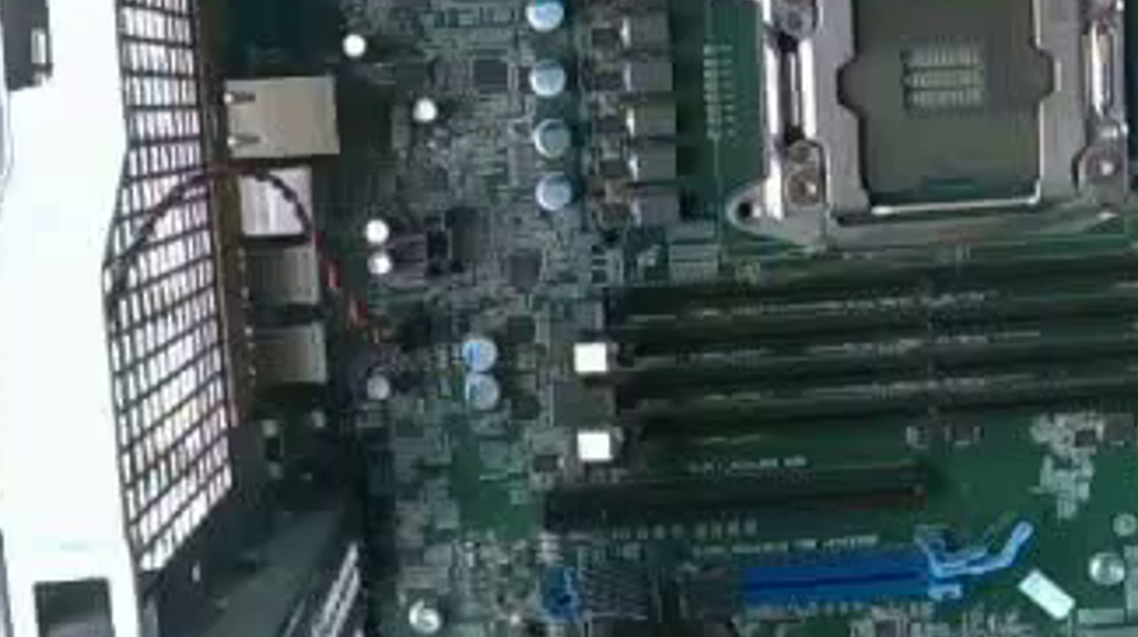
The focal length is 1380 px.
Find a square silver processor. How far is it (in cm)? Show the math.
Location: (947, 103)
Edges: (762, 86), (1122, 68)
Apparent size = √((1122 - 762)² + (86 - 68)²) = 360 px
Real size ≈ 8.4 cm
Depth = focal length × real size / apparent size = 1380 × 8.4 / 360 = 32.2 cm
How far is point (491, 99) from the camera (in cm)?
32.4
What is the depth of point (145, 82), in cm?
24.9
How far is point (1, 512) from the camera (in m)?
0.18
